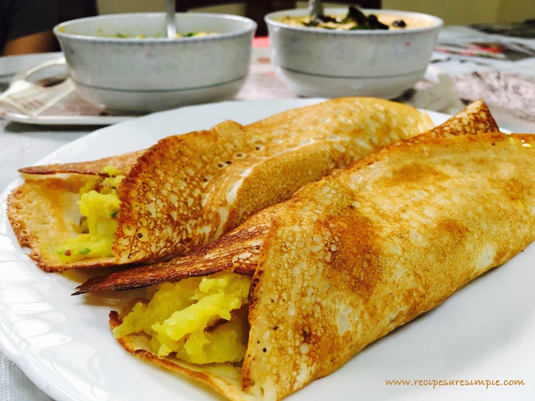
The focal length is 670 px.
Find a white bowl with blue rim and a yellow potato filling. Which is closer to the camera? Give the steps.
White bowl with blue rim: at (156, 59), depth ≈ 41.8 cm
Yellow potato filling: at (195, 318), depth ≈ 24.3 cm
Comparison: 24.3 < 41.8
Closer to the camera: yellow potato filling
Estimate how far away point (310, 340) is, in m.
0.244
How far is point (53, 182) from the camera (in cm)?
32.6
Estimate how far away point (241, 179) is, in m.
0.313
